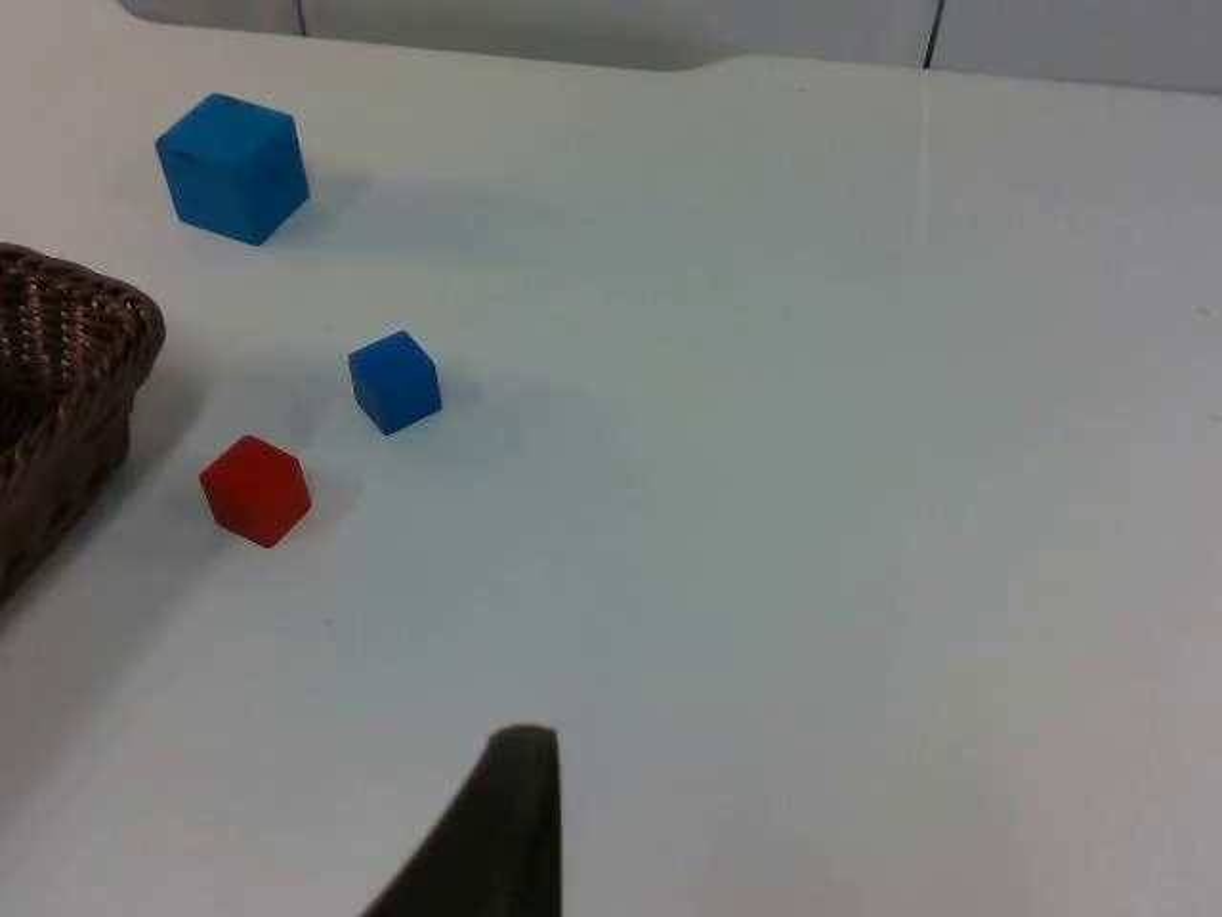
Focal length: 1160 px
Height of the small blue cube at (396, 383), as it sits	30 millimetres
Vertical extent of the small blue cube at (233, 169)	50 millimetres
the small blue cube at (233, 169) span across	76 millimetres
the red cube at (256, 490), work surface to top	29 millimetres
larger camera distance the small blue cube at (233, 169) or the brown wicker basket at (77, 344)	The small blue cube
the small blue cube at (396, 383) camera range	504 millimetres
